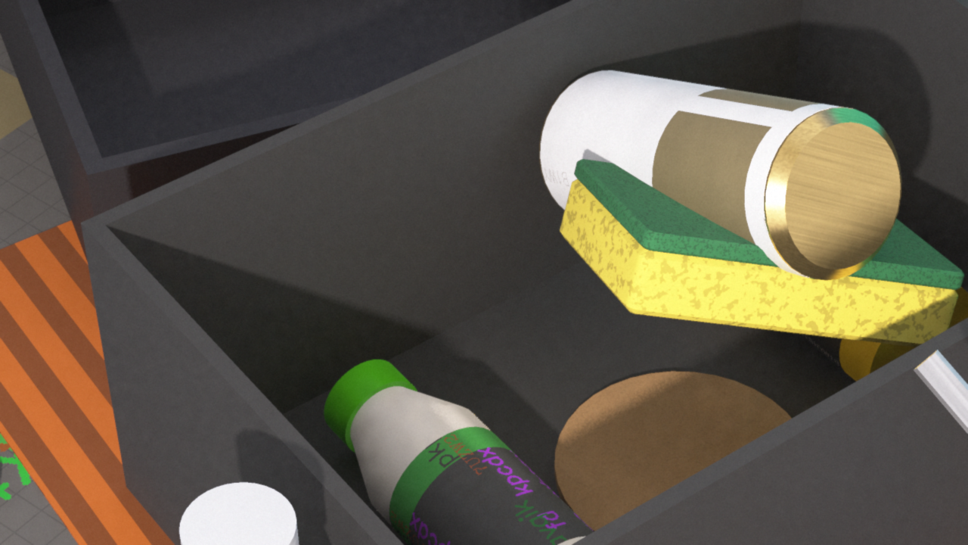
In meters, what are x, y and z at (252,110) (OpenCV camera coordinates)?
(-0.093, -0.065, 0.975)

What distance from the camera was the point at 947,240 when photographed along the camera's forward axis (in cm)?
88.6

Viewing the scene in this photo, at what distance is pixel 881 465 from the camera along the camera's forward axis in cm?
71.7

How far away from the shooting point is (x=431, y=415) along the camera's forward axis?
2.576ft

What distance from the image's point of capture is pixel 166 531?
81.1cm

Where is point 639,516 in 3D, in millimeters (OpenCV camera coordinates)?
(42, 66, 656)

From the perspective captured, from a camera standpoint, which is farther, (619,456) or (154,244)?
(619,456)

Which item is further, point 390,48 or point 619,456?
point 390,48

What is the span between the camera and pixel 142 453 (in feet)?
2.614

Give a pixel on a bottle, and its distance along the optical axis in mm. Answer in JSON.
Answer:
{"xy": [442, 467], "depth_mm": 770}

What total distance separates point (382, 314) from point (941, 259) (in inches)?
7.84

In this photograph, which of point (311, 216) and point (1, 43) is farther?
point (1, 43)

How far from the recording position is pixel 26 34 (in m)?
0.914

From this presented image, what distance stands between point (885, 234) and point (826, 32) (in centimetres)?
16.7

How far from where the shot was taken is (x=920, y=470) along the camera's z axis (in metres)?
0.733

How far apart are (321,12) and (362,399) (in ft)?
0.879

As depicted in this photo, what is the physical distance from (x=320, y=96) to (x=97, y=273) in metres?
0.242

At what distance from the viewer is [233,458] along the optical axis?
72.1 cm
